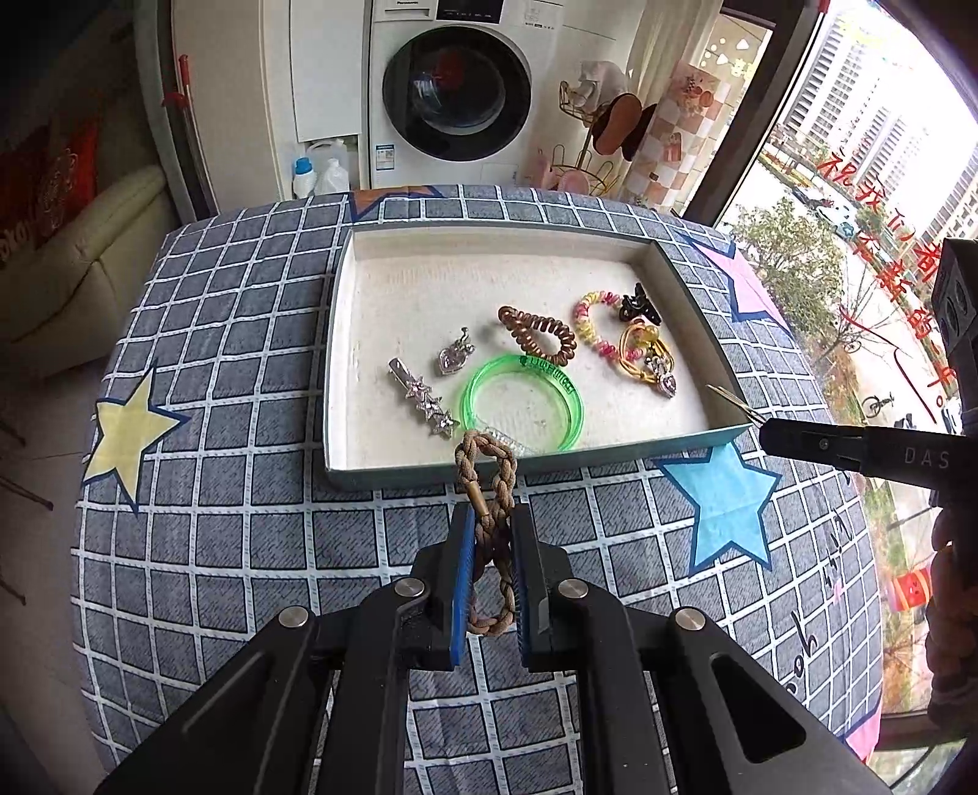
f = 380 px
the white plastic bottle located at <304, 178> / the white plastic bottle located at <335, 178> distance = 10.8 cm
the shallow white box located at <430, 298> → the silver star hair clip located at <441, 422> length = 11.2 cm
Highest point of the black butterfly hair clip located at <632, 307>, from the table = 2.9 cm
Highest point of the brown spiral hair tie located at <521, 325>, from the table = 2.7 cm
